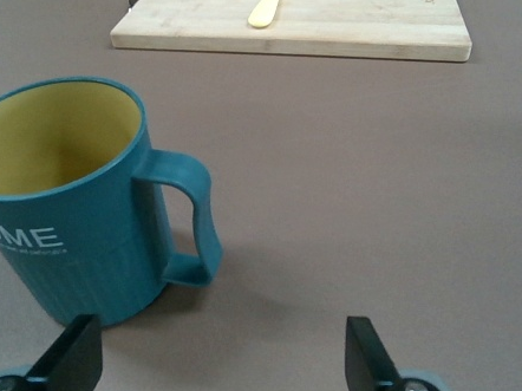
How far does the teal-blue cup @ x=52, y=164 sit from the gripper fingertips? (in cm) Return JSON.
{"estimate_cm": 13.6}

